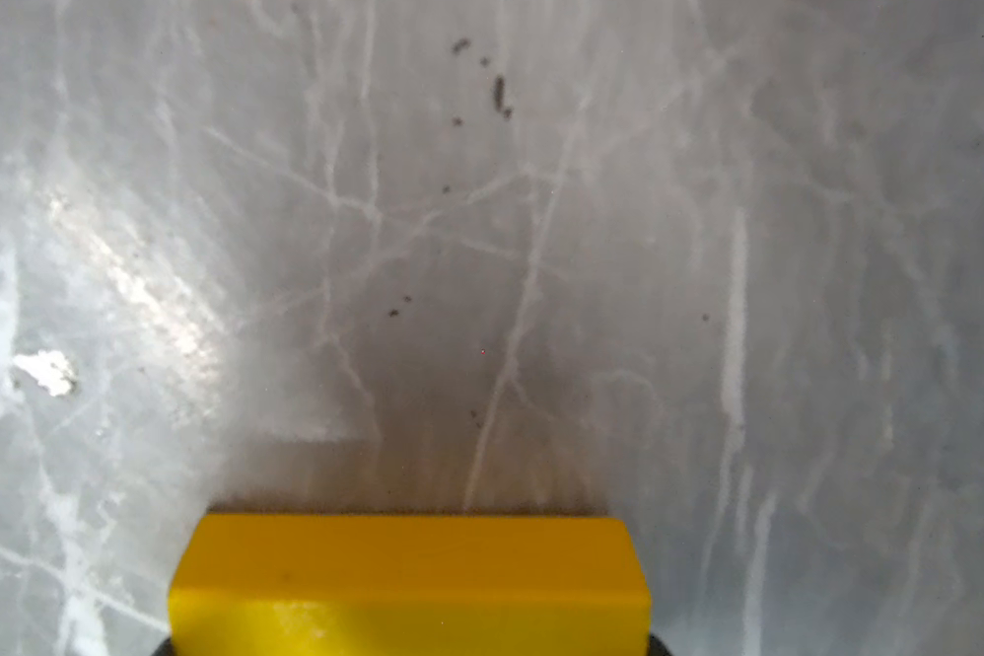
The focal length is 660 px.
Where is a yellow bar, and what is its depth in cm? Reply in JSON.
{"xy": [385, 643], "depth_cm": 8.3}
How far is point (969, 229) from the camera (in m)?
0.083
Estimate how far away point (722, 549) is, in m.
0.099
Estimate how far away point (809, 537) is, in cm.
9.9
